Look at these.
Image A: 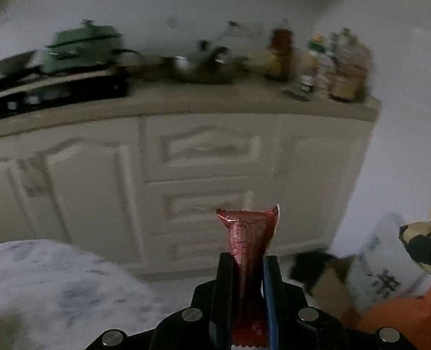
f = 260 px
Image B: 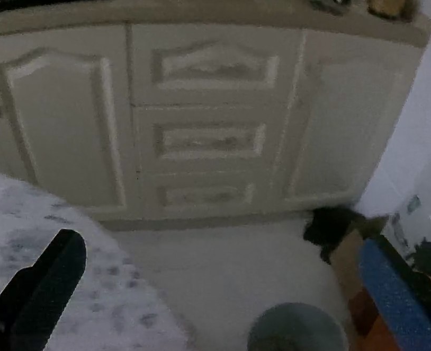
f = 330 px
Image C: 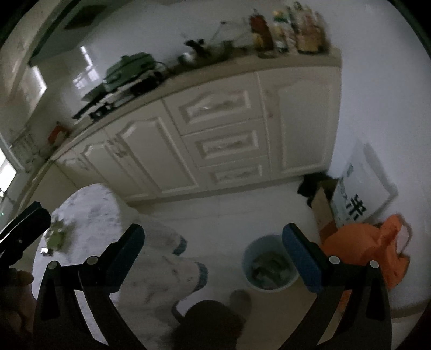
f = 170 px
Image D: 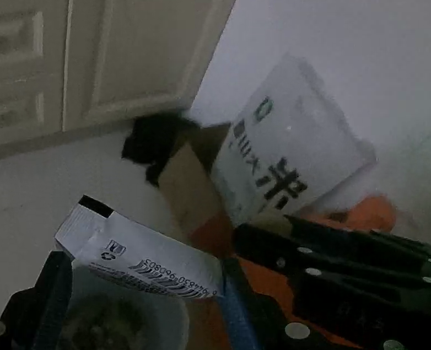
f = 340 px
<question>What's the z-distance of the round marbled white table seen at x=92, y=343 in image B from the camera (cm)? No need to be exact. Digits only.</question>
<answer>23</answer>
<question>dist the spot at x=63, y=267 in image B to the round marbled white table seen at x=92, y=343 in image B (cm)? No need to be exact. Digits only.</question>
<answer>18</answer>
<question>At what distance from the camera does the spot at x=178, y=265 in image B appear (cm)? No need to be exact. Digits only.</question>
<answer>111</answer>
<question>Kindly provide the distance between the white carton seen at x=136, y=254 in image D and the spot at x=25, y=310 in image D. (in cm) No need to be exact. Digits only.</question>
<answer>4</answer>
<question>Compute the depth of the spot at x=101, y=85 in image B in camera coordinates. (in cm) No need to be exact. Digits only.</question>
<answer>79</answer>
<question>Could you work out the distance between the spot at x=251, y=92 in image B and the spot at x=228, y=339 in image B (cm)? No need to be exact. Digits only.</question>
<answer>72</answer>
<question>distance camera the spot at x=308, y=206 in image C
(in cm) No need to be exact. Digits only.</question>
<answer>89</answer>
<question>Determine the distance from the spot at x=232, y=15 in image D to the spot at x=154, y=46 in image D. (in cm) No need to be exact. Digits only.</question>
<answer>22</answer>
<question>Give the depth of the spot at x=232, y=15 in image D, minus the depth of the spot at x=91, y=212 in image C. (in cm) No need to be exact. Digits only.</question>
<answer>46</answer>
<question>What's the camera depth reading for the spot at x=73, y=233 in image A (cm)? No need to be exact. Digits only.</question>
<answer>89</answer>
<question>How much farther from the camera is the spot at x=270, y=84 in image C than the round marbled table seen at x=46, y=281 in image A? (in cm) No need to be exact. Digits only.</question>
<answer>29</answer>
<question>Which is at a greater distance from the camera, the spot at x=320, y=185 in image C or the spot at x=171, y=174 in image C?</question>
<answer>spot at x=171, y=174 in image C</answer>
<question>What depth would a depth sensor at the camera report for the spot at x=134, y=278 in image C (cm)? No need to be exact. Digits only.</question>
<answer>22</answer>
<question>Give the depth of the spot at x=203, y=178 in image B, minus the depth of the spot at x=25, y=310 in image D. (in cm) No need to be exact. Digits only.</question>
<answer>100</answer>
